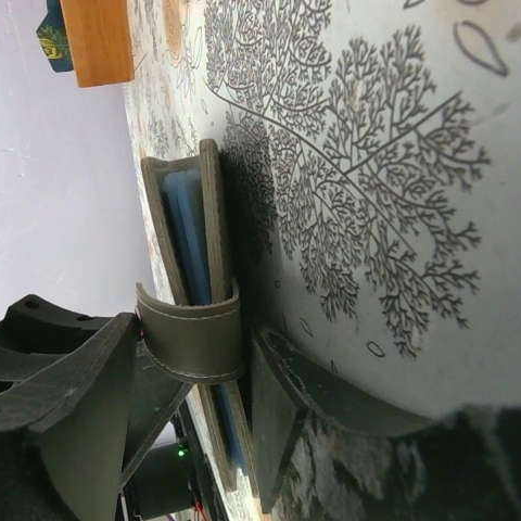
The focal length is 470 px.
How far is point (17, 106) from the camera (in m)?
0.59
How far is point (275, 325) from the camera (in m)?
0.14
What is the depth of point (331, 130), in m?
0.09
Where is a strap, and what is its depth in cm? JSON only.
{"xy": [191, 331], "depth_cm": 12.9}
